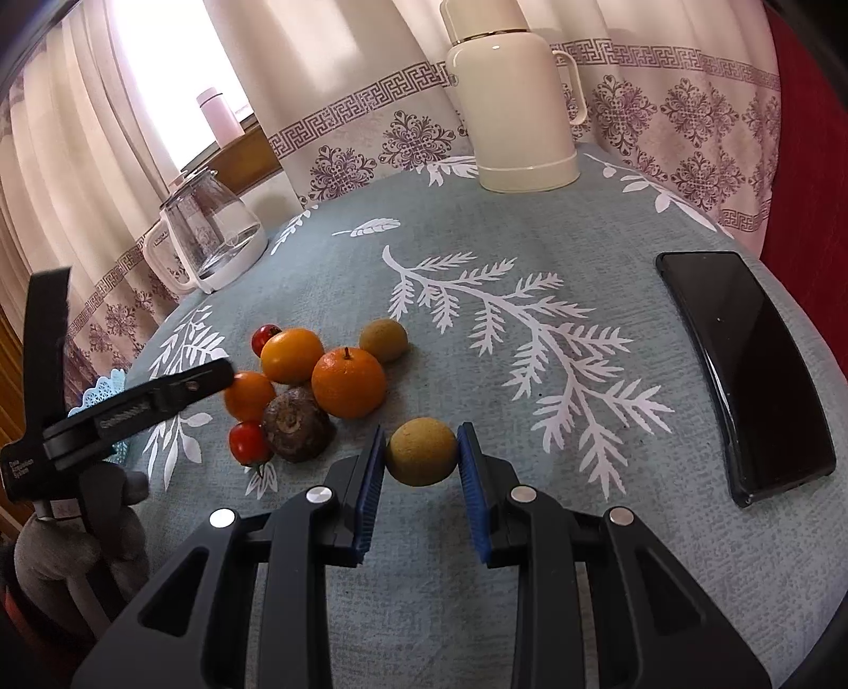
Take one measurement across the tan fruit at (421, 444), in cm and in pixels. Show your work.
Actual size ≈ 2.5 cm
Edge pixels: (421, 417), (421, 486)
Size in the image = 486 - 417 = 69 px
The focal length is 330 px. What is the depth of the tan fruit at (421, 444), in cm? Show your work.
Depth = focal length × actual size / size in the image = 330 × 2.5 / 69 = 12.0 cm
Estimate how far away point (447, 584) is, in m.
0.10
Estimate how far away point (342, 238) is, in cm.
37.3
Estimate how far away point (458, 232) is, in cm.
28.3
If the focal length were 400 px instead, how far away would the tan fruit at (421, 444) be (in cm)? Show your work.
Depth = focal length × actual size / size in the image = 400 × 2.5 / 69 = 14.5 cm
